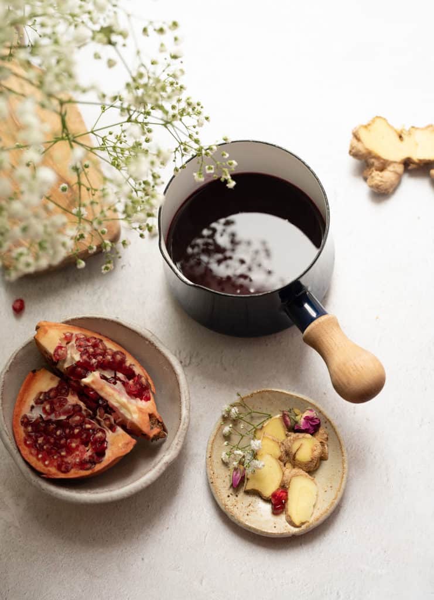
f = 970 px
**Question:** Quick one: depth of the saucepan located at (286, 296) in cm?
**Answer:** 70.3

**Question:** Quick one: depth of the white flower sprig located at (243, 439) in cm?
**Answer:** 76.3

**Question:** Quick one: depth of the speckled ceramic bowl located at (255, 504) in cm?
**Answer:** 74.8

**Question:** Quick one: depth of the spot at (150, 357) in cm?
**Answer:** 75.6

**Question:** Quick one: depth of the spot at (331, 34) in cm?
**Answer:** 85.9

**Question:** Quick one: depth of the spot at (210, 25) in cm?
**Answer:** 86.7

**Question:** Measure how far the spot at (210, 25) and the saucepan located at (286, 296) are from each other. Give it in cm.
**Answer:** 29.7

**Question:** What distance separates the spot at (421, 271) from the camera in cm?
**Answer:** 80.3

